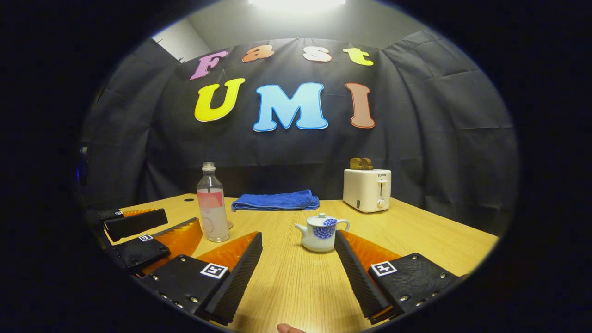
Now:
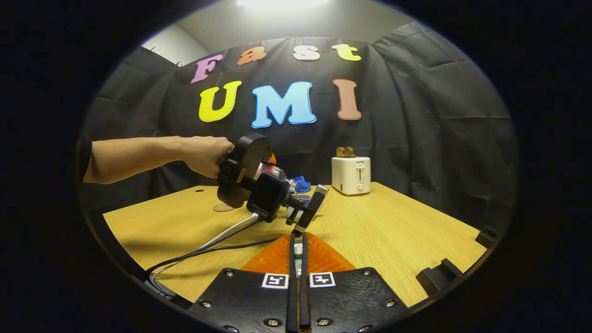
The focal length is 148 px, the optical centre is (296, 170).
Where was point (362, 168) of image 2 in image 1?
[383, 182]
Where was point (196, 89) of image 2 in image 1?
[195, 85]
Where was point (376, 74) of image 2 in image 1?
[388, 81]
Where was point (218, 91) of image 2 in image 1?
[218, 88]
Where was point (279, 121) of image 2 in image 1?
[285, 125]
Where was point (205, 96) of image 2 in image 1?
[204, 93]
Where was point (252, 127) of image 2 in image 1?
[253, 130]
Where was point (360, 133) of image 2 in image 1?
[372, 143]
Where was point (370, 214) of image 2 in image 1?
[401, 237]
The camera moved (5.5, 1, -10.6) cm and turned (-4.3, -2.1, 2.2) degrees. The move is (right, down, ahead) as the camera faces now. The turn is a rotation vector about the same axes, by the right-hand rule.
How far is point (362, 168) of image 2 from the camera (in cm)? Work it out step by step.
Same point in image 1: (383, 182)
Lens distortion: too large to triangulate
Estimated depth ≈ 52.4 cm
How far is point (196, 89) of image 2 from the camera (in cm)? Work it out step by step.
Same point in image 1: (195, 85)
Lens distortion: too large to triangulate
Estimated depth ≈ 73.0 cm
